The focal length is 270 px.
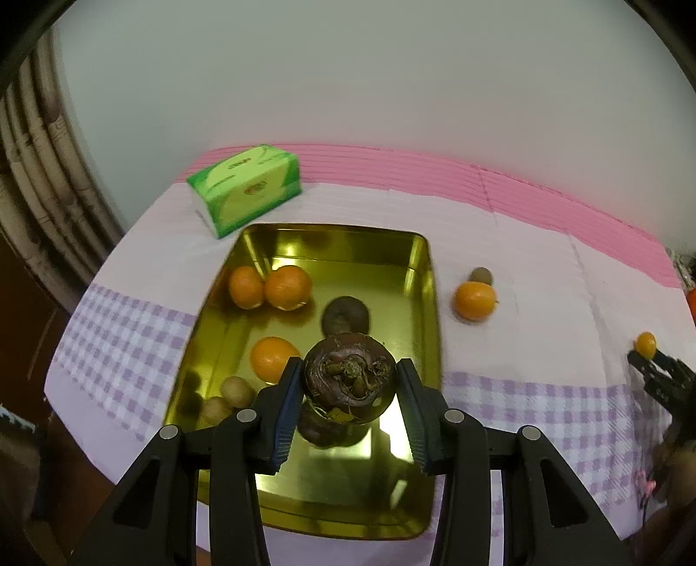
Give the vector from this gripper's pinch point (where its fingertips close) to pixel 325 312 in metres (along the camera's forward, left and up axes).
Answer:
(0.082, 0.019, 0.021)

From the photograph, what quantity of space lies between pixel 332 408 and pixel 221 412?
12.0cm

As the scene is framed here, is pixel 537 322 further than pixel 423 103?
No

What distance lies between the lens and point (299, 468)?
0.534ft

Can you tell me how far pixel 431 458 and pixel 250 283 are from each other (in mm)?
196

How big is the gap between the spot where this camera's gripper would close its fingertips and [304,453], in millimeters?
96

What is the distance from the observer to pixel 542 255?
285 mm

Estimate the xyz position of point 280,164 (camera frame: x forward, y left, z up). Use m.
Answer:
(0.296, 0.085, 0.162)

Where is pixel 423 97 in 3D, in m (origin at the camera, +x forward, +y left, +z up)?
(0.342, -0.123, 0.328)

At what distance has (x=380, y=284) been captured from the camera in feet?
0.843

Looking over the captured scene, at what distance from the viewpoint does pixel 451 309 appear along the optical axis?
24.0cm

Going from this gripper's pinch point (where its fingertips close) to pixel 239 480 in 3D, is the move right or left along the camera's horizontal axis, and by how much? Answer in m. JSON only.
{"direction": "left", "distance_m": 0.027}

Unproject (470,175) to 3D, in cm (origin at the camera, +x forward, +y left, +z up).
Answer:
(39.2, -20.8, 20.5)

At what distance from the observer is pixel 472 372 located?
204mm

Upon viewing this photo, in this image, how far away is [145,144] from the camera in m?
0.480

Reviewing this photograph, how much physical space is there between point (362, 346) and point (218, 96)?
1.876 ft

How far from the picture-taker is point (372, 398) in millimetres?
100

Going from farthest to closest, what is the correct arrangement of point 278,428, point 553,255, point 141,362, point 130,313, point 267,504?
point 553,255 → point 130,313 → point 141,362 → point 267,504 → point 278,428

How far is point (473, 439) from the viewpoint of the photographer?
2.49 inches

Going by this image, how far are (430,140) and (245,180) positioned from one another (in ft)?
1.069

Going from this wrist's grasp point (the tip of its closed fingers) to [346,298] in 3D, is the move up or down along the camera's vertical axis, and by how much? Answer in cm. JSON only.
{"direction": "up", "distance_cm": 3.2}

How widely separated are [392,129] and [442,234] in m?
0.247

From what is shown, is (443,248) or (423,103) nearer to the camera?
(443,248)

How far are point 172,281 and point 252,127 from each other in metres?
0.372

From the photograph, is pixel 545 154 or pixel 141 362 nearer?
pixel 141 362

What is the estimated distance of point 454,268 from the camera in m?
0.269

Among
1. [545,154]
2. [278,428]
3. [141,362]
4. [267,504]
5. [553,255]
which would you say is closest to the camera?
[278,428]
